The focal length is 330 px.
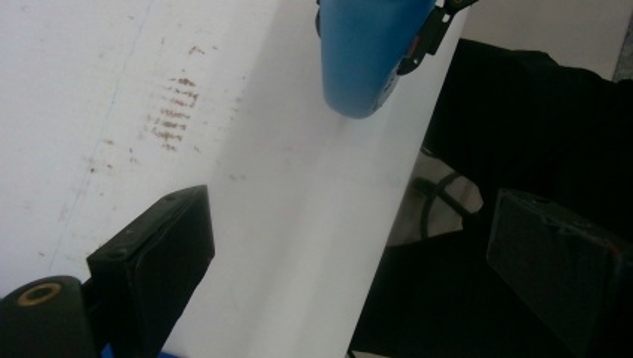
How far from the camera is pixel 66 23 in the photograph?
318 mm

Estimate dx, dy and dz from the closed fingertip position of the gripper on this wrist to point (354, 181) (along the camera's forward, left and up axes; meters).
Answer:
(0.207, -0.028, 0.006)

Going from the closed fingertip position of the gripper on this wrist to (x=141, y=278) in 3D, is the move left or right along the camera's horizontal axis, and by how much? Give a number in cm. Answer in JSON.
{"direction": "left", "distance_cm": 4.4}

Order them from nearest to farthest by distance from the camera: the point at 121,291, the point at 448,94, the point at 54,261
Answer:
the point at 121,291, the point at 54,261, the point at 448,94

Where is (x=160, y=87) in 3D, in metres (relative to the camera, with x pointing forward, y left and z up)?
(0.318, 0.154, 0.091)

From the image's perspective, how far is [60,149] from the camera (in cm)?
31.5

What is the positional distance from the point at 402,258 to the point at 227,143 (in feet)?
0.925

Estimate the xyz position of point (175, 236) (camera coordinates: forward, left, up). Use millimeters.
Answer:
(77, 33, -14)

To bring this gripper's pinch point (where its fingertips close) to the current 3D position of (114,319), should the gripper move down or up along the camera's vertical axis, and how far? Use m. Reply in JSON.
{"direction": "down", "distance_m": 0.020}

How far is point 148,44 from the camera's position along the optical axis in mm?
319

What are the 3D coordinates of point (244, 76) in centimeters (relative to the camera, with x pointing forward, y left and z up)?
(32.0, 7.2, 10.1)

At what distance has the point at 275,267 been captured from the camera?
0.317m

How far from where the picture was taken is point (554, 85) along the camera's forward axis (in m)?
0.387

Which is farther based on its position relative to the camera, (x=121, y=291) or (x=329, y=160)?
(x=329, y=160)

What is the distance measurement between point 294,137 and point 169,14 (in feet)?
0.577

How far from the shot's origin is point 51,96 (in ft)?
1.036

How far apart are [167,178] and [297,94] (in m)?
0.152

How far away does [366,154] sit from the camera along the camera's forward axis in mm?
321

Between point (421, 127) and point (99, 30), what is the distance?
334 mm

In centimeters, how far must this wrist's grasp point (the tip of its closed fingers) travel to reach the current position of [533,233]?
5.6

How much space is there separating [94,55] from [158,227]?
33.4 centimetres

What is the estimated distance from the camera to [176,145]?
1.041 ft

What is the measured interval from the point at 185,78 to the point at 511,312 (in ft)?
1.493

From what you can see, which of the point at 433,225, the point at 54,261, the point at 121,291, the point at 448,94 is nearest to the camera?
the point at 121,291

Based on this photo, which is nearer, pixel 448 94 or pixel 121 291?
pixel 121 291

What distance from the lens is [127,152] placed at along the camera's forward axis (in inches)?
12.44

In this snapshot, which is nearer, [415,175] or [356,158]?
[356,158]
